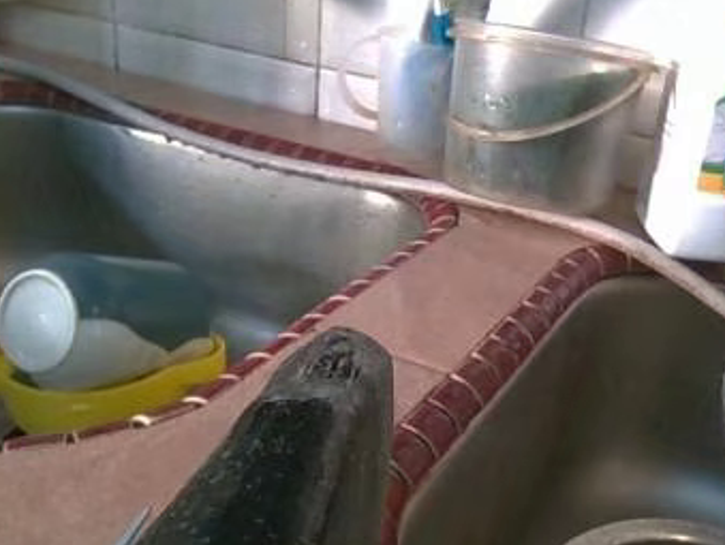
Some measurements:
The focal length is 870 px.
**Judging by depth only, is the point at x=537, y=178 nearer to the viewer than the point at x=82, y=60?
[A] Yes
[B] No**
A

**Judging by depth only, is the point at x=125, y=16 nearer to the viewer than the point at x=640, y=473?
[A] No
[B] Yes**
A

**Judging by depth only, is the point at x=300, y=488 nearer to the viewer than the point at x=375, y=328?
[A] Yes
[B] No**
A

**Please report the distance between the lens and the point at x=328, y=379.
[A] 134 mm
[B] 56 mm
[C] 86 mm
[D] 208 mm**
C

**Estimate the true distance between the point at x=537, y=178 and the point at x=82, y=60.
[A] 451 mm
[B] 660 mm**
A

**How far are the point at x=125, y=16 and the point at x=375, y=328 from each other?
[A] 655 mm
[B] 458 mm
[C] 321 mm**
B

